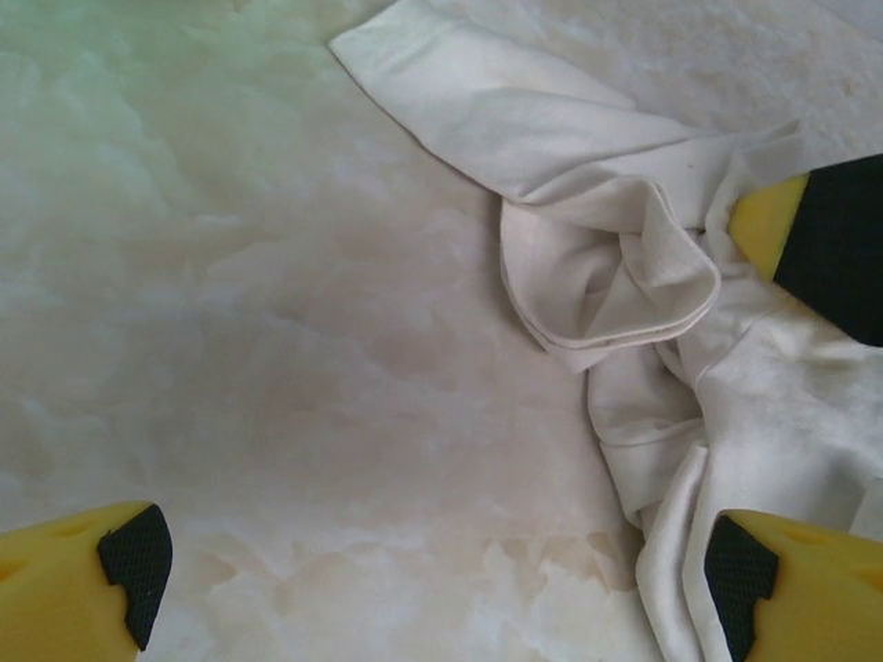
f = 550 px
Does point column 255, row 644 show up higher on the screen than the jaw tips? no
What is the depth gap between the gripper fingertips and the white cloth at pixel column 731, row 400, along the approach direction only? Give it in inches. 3.3 inches
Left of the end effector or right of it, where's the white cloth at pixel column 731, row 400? right
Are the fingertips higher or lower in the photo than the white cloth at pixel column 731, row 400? lower
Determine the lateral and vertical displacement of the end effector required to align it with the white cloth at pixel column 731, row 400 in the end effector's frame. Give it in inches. right: 3.9 inches, down: 1.1 inches
